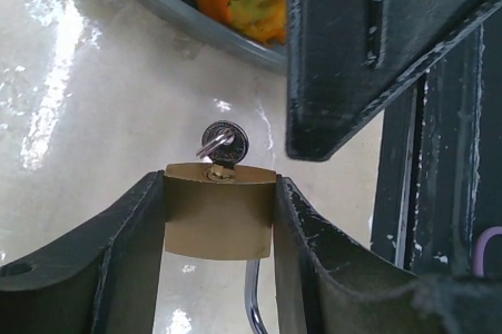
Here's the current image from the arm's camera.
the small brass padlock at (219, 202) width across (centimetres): 3
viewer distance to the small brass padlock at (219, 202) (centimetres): 14
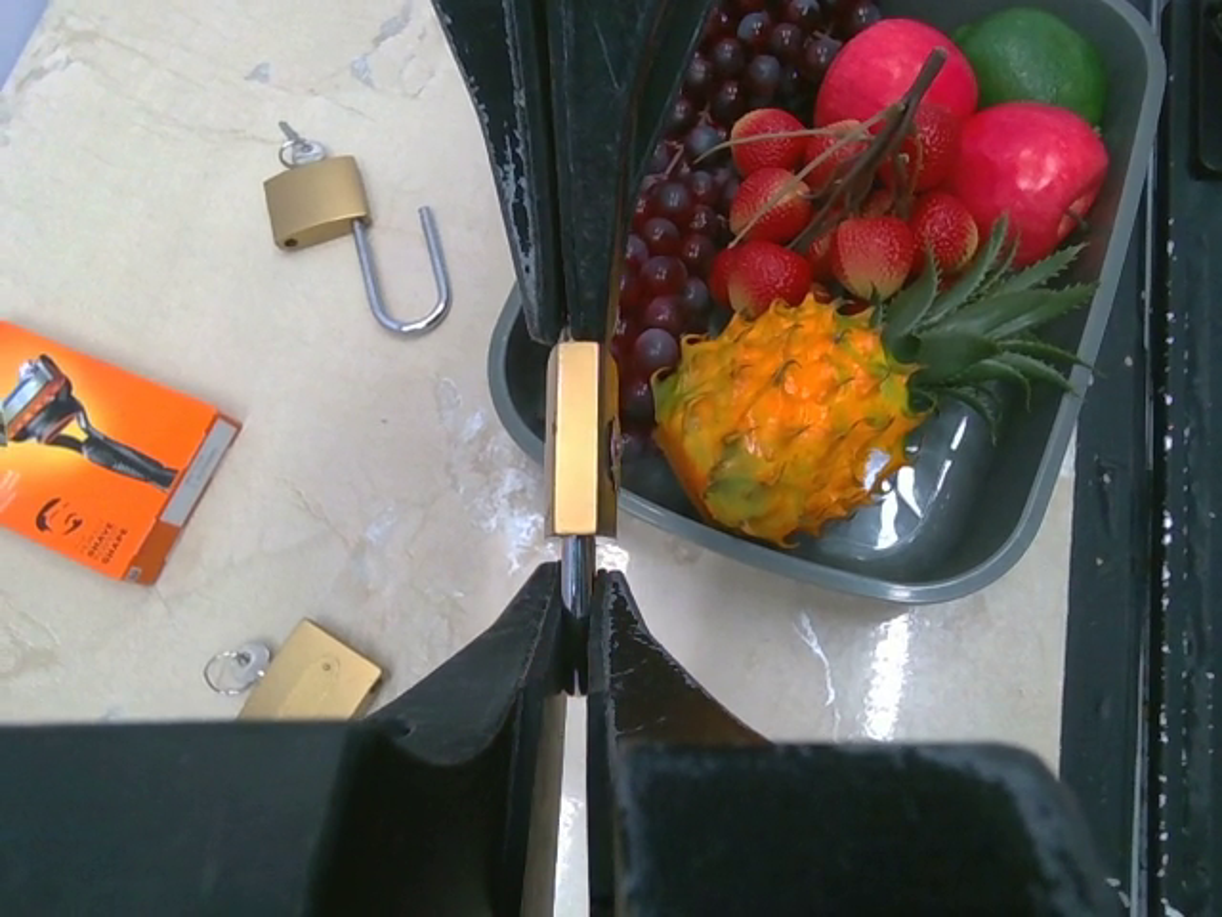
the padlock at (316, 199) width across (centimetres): 6
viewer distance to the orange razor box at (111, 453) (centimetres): 39
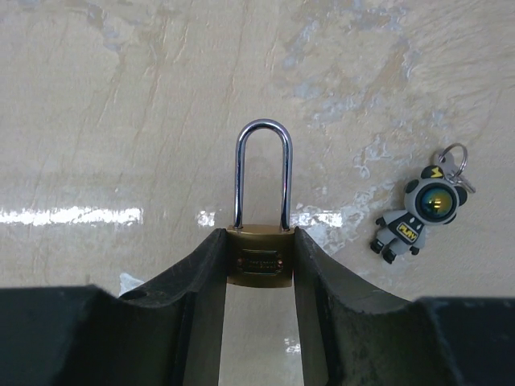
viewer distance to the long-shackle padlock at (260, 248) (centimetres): 14
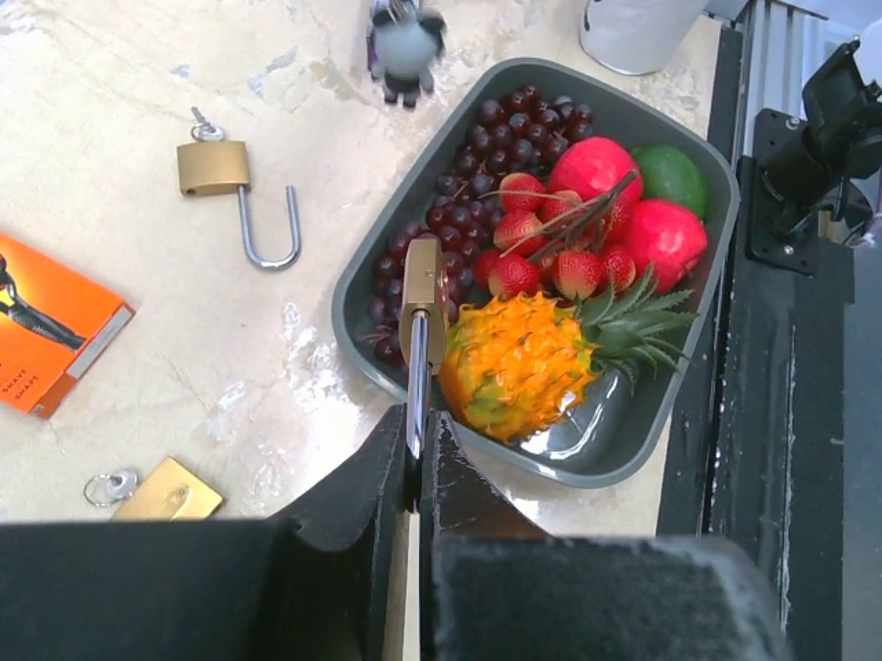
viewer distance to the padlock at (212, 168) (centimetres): 45
